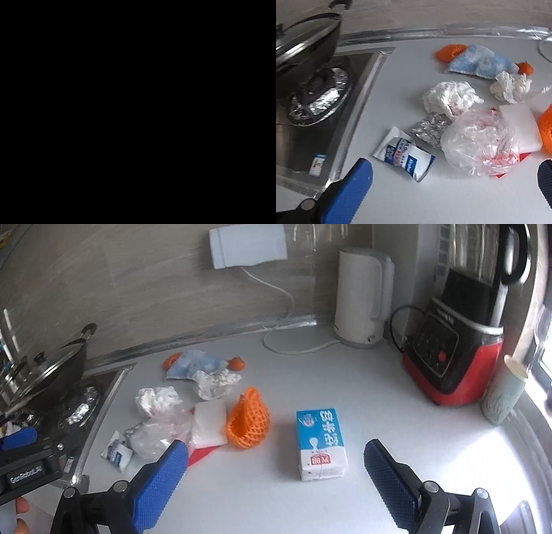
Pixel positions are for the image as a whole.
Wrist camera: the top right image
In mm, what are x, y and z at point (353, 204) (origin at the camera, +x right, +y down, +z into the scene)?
(-31, 44, 89)

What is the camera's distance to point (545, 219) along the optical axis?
0.734 feet

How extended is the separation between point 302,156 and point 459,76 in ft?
1.294

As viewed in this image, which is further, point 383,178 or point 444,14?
point 444,14

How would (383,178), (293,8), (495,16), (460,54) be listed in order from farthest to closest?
(293,8) > (495,16) > (460,54) > (383,178)

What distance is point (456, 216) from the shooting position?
265 millimetres

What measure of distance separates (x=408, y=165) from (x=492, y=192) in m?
0.137

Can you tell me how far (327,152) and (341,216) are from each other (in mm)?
332

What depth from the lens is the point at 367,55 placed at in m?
0.572

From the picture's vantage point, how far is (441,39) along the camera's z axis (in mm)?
574

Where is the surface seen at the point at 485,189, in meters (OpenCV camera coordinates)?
(0.105, 0.121, 0.282)

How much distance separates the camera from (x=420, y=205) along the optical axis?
28.7 centimetres

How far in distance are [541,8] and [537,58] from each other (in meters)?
0.164

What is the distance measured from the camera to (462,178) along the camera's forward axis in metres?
0.303

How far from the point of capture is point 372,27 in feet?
2.011

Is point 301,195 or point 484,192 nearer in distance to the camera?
point 484,192

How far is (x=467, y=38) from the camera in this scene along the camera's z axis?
0.558 metres
